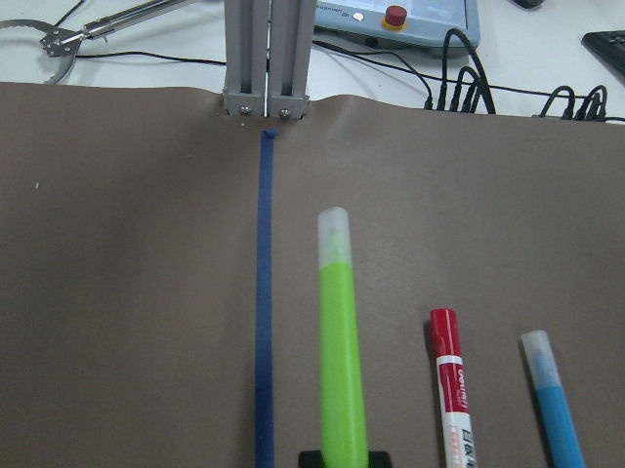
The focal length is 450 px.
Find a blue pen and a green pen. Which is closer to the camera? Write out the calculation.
Blue pen: at (552, 400), depth ≈ 26.6 cm
Green pen: at (344, 428), depth ≈ 13.9 cm
Comparison: 13.9 < 26.6
Closer to the camera: green pen
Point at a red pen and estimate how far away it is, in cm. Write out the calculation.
Location: (452, 387)
Edges: (439, 390), (465, 387)
Span in pixels = √((465 - 439)² + (390 - 387)²) = 26 px
Real span ≈ 1.4 cm
Distance from the camera = focal length · real span / span in pixels = 450 · 1.4 / 26 = 24.2 cm
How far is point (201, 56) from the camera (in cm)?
59.4
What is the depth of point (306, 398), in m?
0.261
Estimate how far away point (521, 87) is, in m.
0.634
